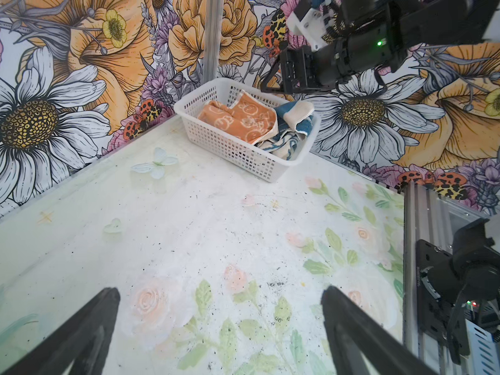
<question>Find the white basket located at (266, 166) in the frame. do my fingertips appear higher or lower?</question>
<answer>The fingertips are lower in the frame.</answer>
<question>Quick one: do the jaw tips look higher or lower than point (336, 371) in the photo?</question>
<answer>In the photo, the jaw tips appear higher than point (336, 371).</answer>
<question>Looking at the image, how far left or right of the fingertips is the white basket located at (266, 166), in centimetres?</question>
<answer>Roughly 11.5 centimetres right.</answer>
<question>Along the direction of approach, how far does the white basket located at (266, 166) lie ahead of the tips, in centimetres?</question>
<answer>The white basket located at (266, 166) is 39.8 centimetres ahead.</answer>
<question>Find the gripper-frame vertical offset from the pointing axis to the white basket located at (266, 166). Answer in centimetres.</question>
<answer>For the arm to point straight at the white basket located at (266, 166), its up/down shift in gripper coordinates is 10.7 centimetres down.</answer>
